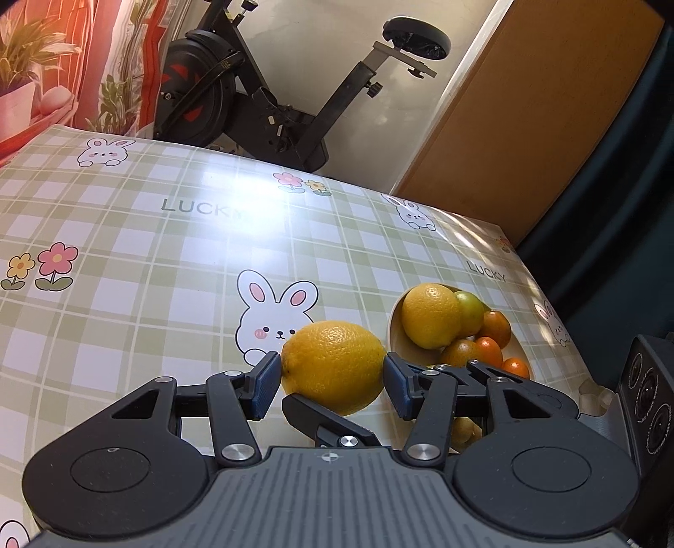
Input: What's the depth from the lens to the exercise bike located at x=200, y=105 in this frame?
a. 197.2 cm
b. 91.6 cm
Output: b. 91.6 cm
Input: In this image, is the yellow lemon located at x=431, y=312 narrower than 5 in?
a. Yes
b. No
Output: a. Yes
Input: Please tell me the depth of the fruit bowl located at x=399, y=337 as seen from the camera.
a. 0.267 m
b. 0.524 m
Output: a. 0.267 m
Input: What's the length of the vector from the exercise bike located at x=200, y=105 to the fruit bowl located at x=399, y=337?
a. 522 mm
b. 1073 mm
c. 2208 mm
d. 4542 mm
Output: b. 1073 mm
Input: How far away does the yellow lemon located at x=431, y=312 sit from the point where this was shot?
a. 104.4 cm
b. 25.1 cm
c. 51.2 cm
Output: b. 25.1 cm
